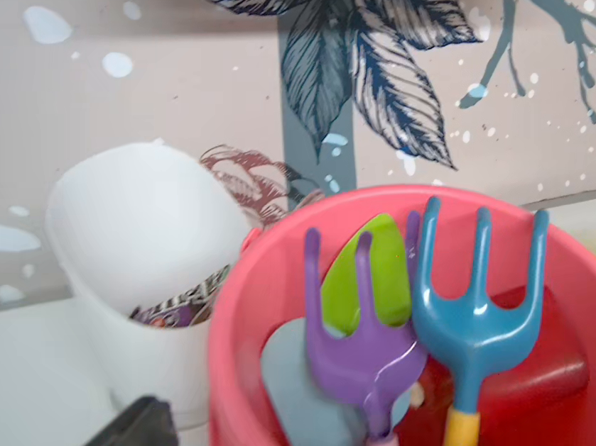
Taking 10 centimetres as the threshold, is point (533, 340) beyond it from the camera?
yes
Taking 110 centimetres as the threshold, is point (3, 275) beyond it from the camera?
no
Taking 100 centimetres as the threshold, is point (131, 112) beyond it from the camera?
no
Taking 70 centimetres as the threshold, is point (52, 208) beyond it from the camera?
no
